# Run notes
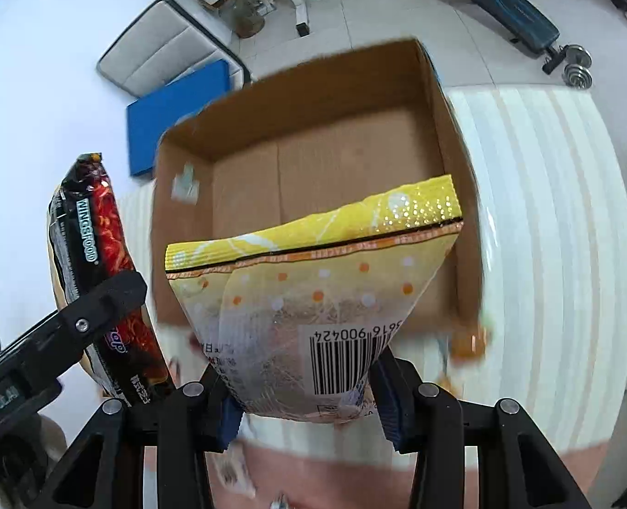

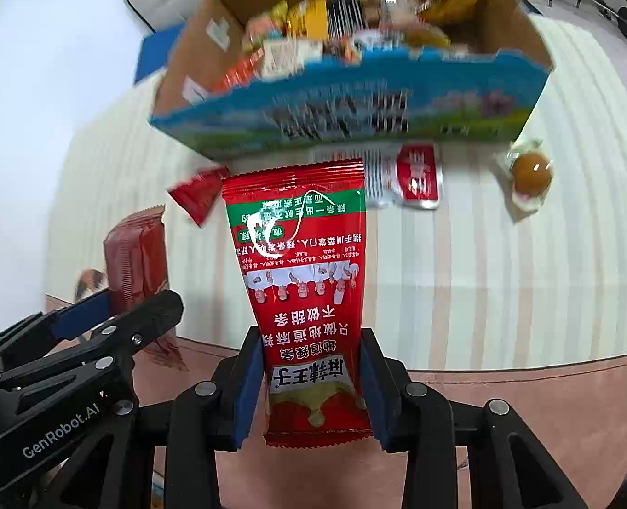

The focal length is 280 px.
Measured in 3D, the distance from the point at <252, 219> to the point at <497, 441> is 10.2 centimeters.
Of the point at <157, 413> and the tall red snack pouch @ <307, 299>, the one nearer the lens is the point at <157, 413>.
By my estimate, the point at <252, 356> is 9.3 centimeters from the camera.
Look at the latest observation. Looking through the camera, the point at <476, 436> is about 5.9 centimeters away.
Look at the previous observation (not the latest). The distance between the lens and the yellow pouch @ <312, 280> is 6.7 centimeters.
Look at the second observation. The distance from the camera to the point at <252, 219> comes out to 9.8 centimeters.
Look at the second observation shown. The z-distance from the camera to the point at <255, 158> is 34.1 centimeters.
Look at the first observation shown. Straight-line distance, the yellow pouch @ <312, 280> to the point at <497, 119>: 31.0 centimeters.
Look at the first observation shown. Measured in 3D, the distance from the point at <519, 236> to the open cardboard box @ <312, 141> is 26.1 centimeters.
